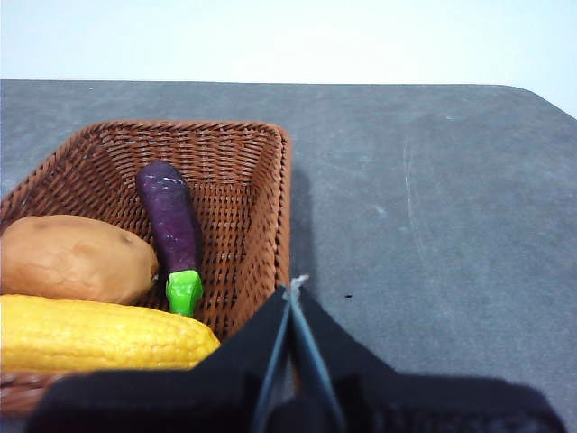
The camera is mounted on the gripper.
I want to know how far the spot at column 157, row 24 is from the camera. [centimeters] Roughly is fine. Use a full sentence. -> The estimated depth of the spot at column 157, row 24 from the camera is 67 centimeters.
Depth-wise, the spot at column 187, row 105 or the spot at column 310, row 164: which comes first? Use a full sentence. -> Of the spot at column 187, row 105 and the spot at column 310, row 164, the one in front from the camera's view is the spot at column 310, row 164.
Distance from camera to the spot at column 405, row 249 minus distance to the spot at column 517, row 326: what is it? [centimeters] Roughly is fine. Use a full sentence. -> Compared with the spot at column 517, row 326, the spot at column 405, row 249 is farther from the lens by 7 centimeters.
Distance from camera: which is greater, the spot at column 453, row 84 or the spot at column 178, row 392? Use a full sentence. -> Between the spot at column 453, row 84 and the spot at column 178, row 392, the more distant from the lens is the spot at column 453, row 84.
